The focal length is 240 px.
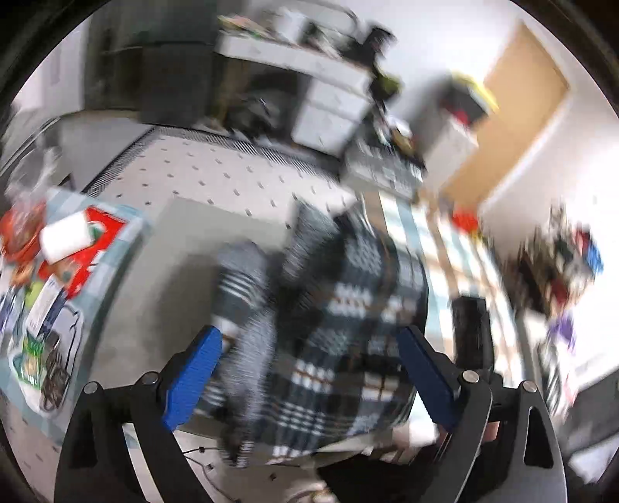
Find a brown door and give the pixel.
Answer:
(515, 127)

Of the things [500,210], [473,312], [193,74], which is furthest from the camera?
[500,210]

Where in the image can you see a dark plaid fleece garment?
(348, 310)

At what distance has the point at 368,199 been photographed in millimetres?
632

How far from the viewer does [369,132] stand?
3.753 feet

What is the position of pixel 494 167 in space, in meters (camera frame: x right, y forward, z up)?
(1.906, 1.735, 0.980)

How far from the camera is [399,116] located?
1603mm

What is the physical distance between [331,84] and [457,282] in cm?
125.2

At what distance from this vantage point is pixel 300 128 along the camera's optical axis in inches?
53.80

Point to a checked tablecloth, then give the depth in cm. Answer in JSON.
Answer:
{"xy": [445, 247], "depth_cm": 65.7}

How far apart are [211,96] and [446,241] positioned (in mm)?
1645

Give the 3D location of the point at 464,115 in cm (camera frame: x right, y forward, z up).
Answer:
(111.7, 118.0, 105.4)

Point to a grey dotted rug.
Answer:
[217,177]

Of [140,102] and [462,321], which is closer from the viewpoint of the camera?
[462,321]

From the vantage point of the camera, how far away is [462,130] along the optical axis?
3.892 ft

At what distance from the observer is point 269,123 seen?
1417mm

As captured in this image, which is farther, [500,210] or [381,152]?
[500,210]

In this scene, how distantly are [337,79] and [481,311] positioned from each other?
1.427 meters

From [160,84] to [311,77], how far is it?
3.175 feet

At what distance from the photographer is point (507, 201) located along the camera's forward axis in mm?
1689

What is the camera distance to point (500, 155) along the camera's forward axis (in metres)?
1.607
